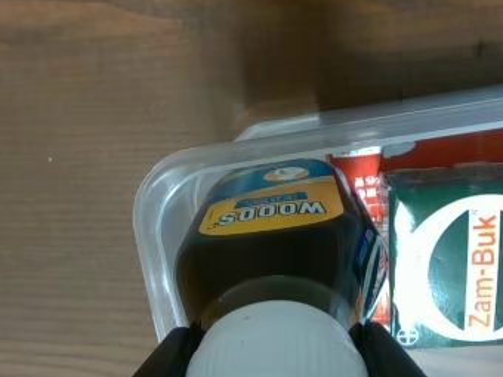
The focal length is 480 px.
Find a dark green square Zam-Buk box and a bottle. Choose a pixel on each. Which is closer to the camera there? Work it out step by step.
Dark green square Zam-Buk box: at (485, 218), depth ≈ 15.8 cm
Bottle: at (281, 263), depth ≈ 9.2 cm
Depths: 9.2 < 15.8
Answer: bottle
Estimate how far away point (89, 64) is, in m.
0.22
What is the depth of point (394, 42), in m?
0.21
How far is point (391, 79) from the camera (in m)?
0.21
